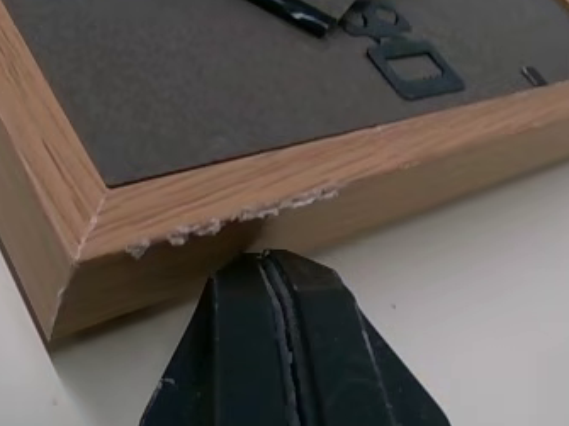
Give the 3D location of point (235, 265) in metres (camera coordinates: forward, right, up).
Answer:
(0.090, -0.007, -0.007)

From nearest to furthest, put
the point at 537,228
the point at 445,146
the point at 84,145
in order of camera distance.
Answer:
1. the point at 84,145
2. the point at 445,146
3. the point at 537,228

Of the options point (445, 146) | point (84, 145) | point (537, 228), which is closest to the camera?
point (84, 145)

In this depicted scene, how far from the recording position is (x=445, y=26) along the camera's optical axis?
0.534ft

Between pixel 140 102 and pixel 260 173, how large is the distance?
22mm

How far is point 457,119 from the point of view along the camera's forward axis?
0.133 meters

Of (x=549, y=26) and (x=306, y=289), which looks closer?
(x=306, y=289)

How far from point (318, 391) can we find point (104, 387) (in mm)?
47

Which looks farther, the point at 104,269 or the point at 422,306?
the point at 422,306

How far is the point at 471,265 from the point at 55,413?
9.5 centimetres

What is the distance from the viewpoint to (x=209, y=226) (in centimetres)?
8.8

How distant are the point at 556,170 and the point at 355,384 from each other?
0.148m

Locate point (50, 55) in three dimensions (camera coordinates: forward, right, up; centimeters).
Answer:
(9.9, -3.6, 2.5)

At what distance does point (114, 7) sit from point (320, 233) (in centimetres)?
5.3

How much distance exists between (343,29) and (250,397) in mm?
99

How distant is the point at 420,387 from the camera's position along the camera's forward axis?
0.230 feet

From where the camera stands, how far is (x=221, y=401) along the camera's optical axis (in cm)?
6.3

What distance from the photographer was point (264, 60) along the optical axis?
4.87 inches

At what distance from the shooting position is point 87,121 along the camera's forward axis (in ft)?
0.305

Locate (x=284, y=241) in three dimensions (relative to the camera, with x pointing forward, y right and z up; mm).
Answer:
(108, 0, -5)

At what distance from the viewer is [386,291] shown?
13.5cm

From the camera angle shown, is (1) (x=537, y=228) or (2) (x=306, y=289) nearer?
(2) (x=306, y=289)

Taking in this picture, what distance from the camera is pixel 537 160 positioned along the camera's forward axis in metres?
0.166
